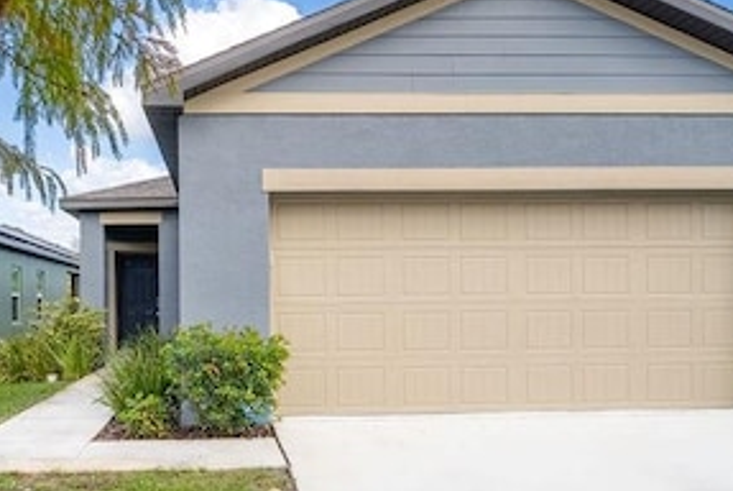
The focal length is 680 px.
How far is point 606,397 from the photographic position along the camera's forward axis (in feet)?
27.4

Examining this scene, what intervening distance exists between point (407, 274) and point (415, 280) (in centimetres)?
11

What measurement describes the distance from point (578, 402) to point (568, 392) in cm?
17

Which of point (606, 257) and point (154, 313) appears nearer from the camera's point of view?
point (606, 257)

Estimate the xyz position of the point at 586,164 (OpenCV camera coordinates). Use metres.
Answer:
(2.31, -0.83, 8.24)

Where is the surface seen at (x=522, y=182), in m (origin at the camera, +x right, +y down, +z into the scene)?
(1.61, -0.64, 8.06)

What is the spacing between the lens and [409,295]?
7.86 m

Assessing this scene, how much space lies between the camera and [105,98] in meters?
2.32

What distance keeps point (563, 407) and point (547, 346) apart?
0.73 m

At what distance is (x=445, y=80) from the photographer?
8.00 metres

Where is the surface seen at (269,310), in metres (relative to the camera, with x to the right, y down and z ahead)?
(-1.08, 0.72, 7.25)

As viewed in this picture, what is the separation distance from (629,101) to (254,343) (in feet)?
16.3

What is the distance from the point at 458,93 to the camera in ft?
26.3

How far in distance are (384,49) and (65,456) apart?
5365 millimetres

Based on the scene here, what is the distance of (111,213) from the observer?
1269cm

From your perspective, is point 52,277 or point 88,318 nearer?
point 88,318

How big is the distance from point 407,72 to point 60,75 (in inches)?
240

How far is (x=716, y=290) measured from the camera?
8.67m

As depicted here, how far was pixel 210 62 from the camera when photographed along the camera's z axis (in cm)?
694

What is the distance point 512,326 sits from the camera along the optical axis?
26.7 feet

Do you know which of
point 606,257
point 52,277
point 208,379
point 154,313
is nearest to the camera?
point 208,379

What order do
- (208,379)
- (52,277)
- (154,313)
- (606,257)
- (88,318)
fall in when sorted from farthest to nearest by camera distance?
1. (52,277)
2. (154,313)
3. (88,318)
4. (606,257)
5. (208,379)
